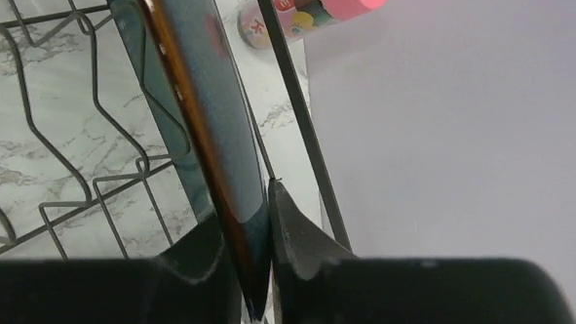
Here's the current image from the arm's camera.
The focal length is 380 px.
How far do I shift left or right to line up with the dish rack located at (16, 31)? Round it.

left by 0.14 metres

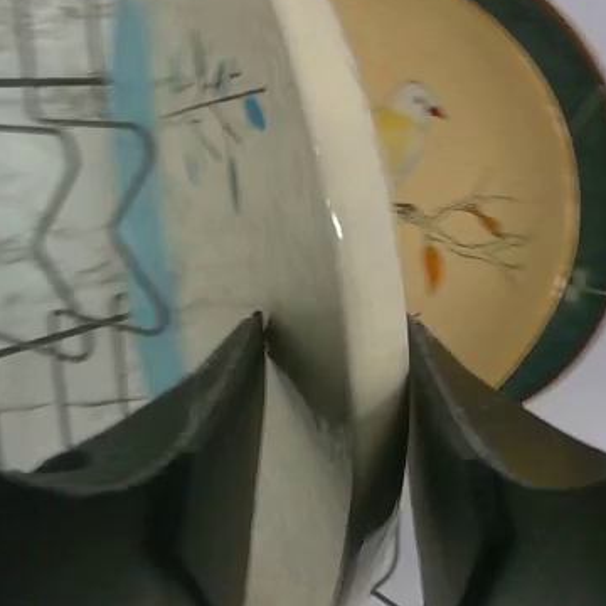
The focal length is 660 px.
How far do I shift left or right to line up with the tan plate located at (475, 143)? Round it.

right by 0.05 metres

